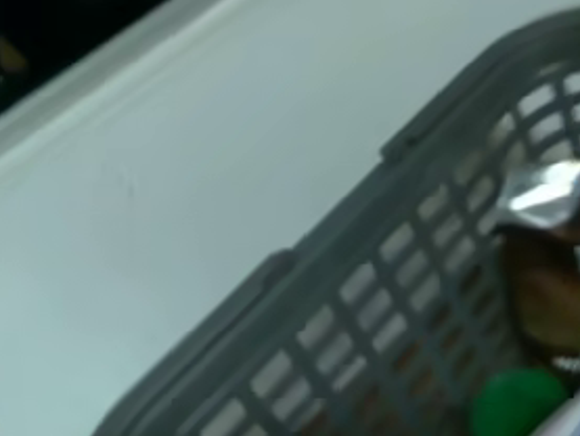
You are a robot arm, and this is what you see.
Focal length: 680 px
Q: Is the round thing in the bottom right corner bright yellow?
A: No, it's green.
Q: Which has the lower depth value, the spot at pixel <511, 116> or the point seen at <266, 110>? Tell me briefly.
A: Closer: the spot at pixel <511, 116>
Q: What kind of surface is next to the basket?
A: A plain, pale surface.
Q: Between the spot at pixel <354, 309> and the point seen at <266, 110>, how far is it? Roughly is fine. Answer in a sentence.
A: I'd say 8 inches.
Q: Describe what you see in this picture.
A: A blurry close-up shows a grey plastic basket with grid-like sides beside a pale surface, holding a brown item with a shiny silvery part and a round green object.
Q: How far is the spot at pixel <354, 309> from where the picture was taken? Roughly is fine. Tell me briefly.
A: About 16 inches.
